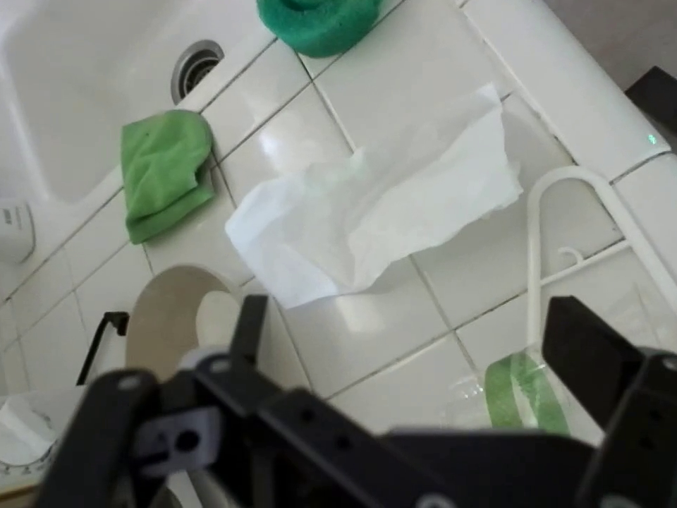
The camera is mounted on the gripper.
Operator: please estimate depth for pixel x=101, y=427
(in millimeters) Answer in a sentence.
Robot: The distance from the camera to pixel x=101, y=427 is 92 millimeters.
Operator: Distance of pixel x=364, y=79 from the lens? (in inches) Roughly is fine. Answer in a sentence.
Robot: The distance between the lens and pixel x=364, y=79 is 15 inches.
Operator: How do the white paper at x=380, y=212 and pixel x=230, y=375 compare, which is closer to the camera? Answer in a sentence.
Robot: Depth-wise, of the white paper at x=380, y=212 and pixel x=230, y=375, the nearer is pixel x=230, y=375.
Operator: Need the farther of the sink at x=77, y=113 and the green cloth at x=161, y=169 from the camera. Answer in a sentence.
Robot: Of the sink at x=77, y=113 and the green cloth at x=161, y=169, the one farther from the camera is the sink.
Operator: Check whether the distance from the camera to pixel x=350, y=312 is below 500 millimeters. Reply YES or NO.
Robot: YES
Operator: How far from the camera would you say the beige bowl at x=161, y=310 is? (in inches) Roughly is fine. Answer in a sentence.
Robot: The range from the camera to the beige bowl at x=161, y=310 is 16 inches.
